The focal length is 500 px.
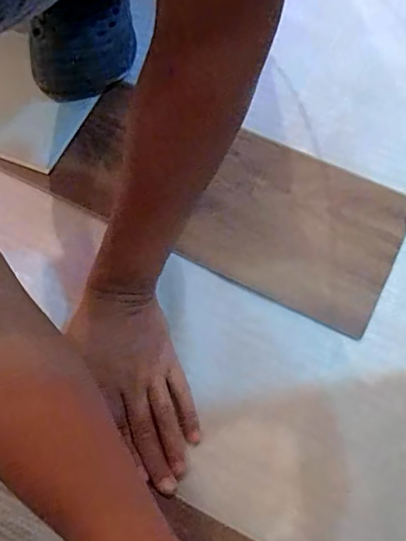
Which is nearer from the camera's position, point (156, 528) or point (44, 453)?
point (44, 453)

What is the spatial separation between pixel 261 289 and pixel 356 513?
0.218m

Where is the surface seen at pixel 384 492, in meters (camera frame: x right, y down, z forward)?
(0.151, 0.185, 0.414)

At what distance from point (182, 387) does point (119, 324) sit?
8.0 centimetres

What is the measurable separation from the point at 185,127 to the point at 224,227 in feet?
0.644

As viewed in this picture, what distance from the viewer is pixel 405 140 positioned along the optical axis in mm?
604

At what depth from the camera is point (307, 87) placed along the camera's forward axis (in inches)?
24.28

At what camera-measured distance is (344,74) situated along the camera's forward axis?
2.088ft

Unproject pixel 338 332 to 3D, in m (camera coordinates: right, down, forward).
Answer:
(0.131, 0.061, 0.486)

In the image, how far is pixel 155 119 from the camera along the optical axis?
35.2cm

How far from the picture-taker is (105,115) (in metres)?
0.592

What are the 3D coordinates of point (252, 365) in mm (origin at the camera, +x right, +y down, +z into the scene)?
(47, 90, 472)

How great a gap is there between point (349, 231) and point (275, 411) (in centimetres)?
21.1

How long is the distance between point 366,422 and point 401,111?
38.7 centimetres

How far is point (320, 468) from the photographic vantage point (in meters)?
0.428

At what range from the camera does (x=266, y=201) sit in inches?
21.67

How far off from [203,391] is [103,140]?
0.311m

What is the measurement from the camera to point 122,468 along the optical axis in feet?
1.065

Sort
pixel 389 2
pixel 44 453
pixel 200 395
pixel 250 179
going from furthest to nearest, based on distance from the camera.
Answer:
pixel 389 2
pixel 250 179
pixel 200 395
pixel 44 453

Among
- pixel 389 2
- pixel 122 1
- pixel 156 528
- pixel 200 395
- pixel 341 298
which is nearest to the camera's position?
pixel 156 528

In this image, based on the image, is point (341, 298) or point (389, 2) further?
point (389, 2)

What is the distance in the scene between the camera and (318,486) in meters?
0.422

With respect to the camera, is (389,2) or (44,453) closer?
(44,453)
